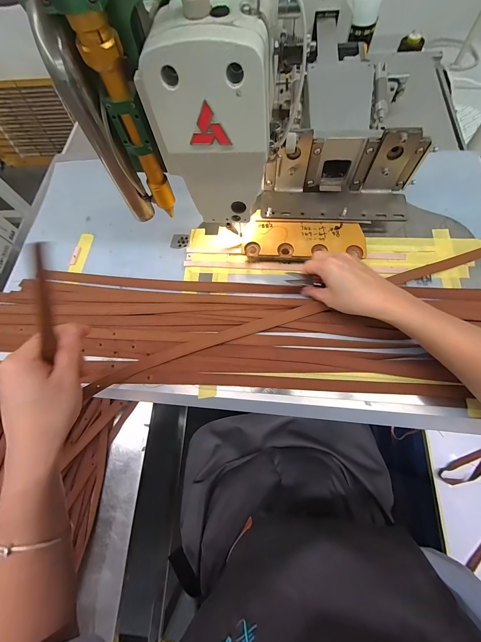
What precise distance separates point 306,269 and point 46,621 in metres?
0.45

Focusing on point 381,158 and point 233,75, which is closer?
point 233,75

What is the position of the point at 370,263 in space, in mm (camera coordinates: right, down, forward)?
(200, -88, 392)

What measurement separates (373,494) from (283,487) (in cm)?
15.5

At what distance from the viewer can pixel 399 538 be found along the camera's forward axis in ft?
0.87

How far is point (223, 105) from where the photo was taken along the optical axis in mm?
205

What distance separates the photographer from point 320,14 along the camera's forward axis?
1.809ft

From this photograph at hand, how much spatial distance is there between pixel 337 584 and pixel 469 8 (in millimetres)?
1233

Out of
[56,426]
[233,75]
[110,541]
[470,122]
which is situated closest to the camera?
[233,75]

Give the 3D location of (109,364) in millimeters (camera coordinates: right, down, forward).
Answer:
(-187, 63, 364)

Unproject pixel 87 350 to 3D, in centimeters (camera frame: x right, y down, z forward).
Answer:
(-22.2, 4.4, 37.1)

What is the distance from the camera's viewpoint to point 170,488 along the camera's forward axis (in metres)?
0.84

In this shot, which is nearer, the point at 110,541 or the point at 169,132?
the point at 169,132

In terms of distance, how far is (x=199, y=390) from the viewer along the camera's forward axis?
1.134 ft

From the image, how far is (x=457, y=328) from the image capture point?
10.38 inches

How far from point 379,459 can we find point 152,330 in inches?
19.58

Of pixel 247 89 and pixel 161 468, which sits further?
pixel 161 468

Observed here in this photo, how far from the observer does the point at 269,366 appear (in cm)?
34.6

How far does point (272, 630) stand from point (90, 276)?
0.47 metres

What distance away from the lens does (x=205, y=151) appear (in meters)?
0.24

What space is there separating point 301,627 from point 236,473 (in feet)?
1.07

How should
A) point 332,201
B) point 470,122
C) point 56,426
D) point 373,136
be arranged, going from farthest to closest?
point 470,122 → point 332,201 → point 373,136 → point 56,426

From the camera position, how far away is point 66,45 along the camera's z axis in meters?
0.21
